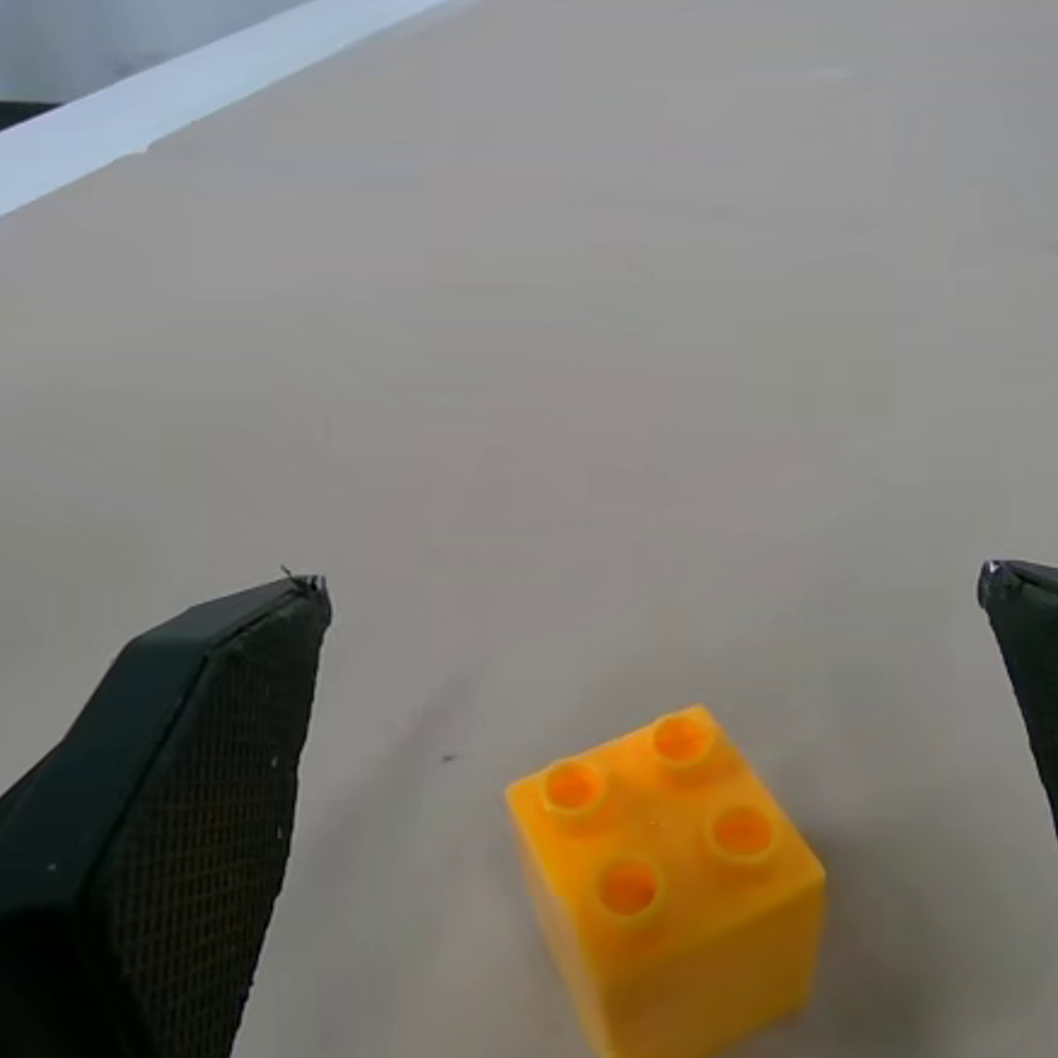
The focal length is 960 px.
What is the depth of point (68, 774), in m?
0.06
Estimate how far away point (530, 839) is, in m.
0.12
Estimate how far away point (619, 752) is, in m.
0.12
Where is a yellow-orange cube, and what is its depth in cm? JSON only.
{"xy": [667, 897], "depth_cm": 10.9}
